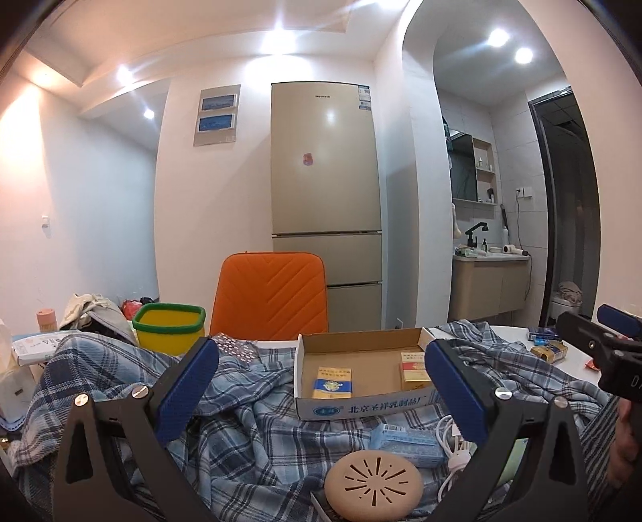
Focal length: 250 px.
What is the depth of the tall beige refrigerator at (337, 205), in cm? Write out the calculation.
Actual size ≈ 50.9 cm
Opposite edges: (272, 208), (380, 204)
Size in pixels = √((380 − 272)² + (208 − 204)²) = 108 px
Depth = focal length × actual size / size in pixels = 250 × 50.9 / 108 = 117.8 cm
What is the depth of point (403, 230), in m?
1.45
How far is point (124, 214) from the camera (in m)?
2.36
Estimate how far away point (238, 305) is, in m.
0.73
